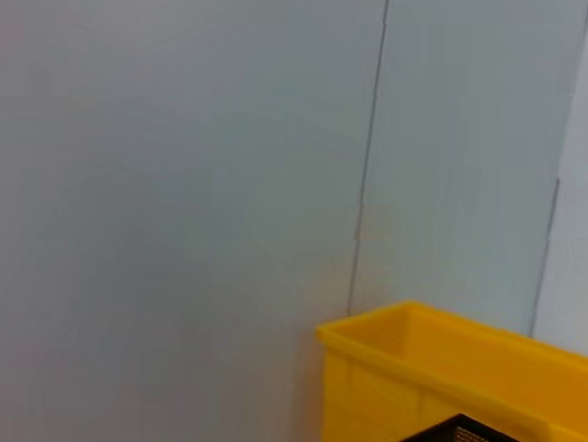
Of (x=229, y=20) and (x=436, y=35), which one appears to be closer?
(x=229, y=20)

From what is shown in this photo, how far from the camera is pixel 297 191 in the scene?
0.514 meters

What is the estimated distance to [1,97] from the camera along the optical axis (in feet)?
1.096

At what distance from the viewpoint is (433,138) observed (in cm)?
64.3

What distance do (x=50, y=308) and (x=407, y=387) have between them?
25.6 cm

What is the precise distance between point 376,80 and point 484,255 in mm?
307

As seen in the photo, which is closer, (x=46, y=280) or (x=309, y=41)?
(x=46, y=280)

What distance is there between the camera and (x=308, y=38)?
0.487 metres

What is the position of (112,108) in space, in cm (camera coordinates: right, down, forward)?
(-10.1, -6.2, 38.1)

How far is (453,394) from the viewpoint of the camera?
1.543 ft

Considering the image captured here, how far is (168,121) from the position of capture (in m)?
0.411

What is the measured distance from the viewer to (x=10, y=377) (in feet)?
1.220

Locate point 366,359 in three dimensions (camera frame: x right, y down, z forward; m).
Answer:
(0.054, 0.103, 0.514)

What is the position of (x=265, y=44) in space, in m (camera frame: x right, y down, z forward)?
(-0.019, -0.117, 0.457)

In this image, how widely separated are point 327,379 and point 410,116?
238 millimetres

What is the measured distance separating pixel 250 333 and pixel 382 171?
0.186 metres

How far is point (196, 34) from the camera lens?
41.3cm

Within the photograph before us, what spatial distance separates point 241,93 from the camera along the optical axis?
45.0 centimetres

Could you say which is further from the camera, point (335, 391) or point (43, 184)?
point (335, 391)

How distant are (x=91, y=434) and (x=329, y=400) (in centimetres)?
19.9

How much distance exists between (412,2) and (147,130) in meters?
0.281

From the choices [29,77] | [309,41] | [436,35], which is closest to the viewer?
[29,77]

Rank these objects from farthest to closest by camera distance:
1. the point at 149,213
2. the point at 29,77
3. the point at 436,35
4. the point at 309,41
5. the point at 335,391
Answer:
the point at 436,35
the point at 335,391
the point at 309,41
the point at 149,213
the point at 29,77
